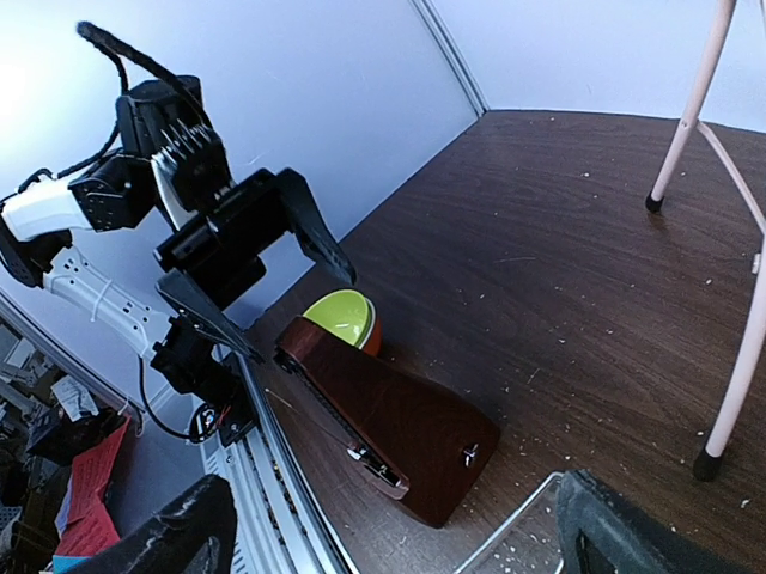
[request] how far away is the metronome @ (395, 413) from the camera in this shot
(Unit: cm) Round it. Just the number.
[reply] 26
[request] gripper axis vs the metronome @ (395, 413): inside 4.7 centimetres? Return a boolean.
[reply] false
